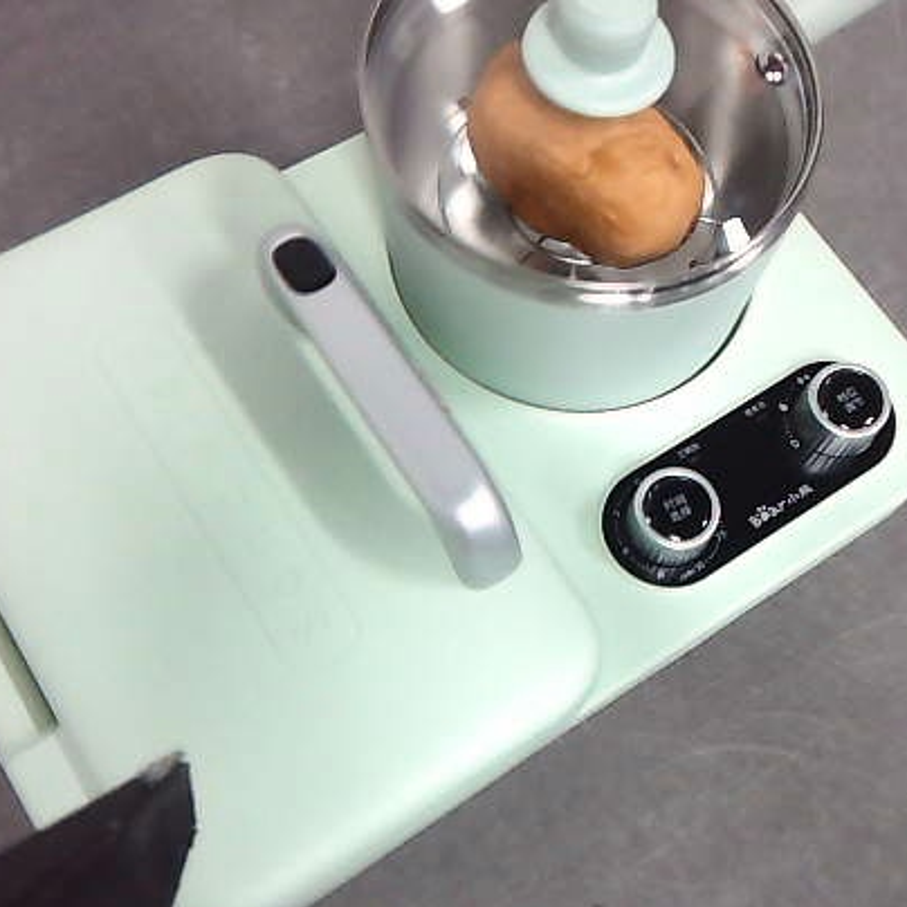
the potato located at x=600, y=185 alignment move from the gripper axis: 0.01 metres right / 0.06 metres up.
